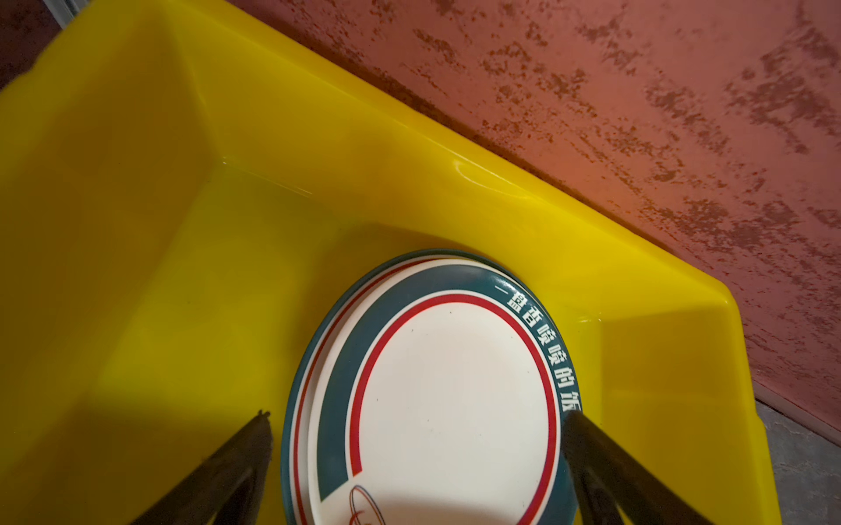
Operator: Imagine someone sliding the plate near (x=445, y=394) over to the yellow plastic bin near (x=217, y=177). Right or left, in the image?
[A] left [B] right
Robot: A
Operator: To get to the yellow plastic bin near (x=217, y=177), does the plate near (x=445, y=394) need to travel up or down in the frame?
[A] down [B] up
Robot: B
